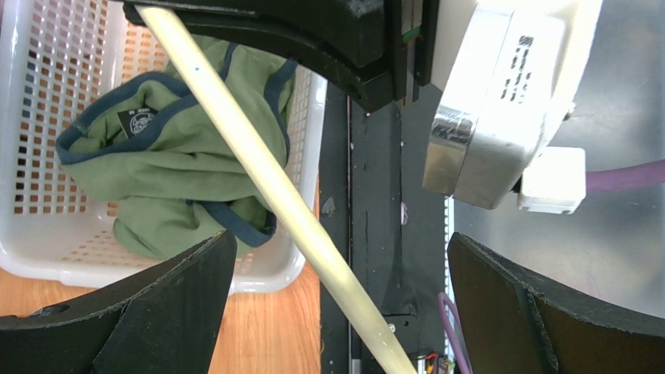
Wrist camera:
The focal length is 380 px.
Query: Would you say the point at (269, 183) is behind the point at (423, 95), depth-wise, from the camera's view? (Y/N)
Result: N
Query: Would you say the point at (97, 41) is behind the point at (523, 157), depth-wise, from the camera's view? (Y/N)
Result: Y
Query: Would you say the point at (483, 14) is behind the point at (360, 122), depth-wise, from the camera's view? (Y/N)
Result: N
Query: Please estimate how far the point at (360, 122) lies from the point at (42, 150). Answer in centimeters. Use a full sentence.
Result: The distance from the point at (360, 122) to the point at (42, 150) is 32.0 centimeters.
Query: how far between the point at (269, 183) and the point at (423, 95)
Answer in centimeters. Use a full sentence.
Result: The segment joining the point at (269, 183) and the point at (423, 95) has a length of 37.6 centimeters.
